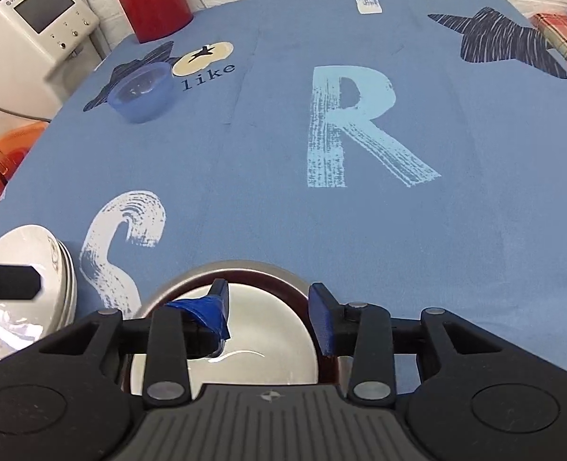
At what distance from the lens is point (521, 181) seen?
0.253 m

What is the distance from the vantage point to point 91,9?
68.4cm

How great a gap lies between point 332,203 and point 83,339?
23.8cm

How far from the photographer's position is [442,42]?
397 mm

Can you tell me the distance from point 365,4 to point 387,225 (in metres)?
0.471

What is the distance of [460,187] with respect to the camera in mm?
267

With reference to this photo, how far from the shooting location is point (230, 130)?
14.86 inches

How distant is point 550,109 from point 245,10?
1.940ft

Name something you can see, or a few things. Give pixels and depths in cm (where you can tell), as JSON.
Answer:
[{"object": "blue plastic bowl", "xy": [143, 93]}, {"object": "blue tablecloth", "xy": [485, 225], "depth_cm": 24.3}, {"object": "white dish", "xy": [268, 348], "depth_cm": 21.8}, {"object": "steel-rimmed bowl", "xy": [225, 272]}]

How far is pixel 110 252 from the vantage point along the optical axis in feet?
1.043

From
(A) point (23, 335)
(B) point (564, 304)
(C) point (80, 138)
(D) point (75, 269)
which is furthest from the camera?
(C) point (80, 138)

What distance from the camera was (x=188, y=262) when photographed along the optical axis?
29.1 cm

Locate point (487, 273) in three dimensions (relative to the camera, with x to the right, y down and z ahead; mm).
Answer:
(146, 34, 222)

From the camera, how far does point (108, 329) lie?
0.262 ft

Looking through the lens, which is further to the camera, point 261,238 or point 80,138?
point 80,138

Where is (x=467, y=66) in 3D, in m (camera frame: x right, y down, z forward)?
(0.229, -0.196, 0.356)

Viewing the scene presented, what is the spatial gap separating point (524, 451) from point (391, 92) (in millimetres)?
376

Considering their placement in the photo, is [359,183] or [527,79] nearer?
[359,183]
